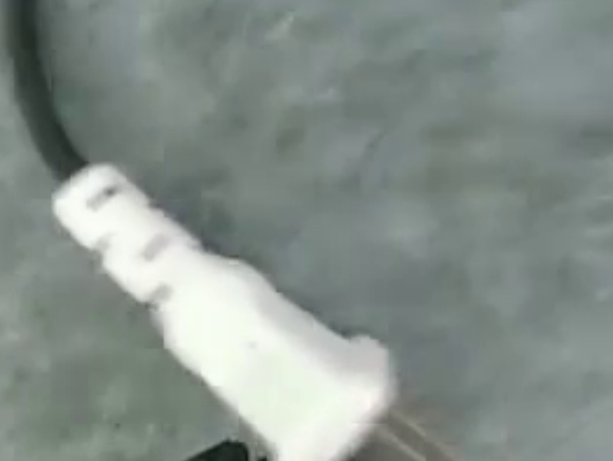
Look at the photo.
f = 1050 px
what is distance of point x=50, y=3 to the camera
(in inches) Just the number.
4.5

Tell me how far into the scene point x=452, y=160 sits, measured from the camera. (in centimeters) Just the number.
11.8

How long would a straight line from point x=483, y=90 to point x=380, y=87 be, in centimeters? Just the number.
1.1

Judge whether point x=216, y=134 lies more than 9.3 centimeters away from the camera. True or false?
True.

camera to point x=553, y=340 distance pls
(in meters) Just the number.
0.125

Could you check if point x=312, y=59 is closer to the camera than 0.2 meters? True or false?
True.

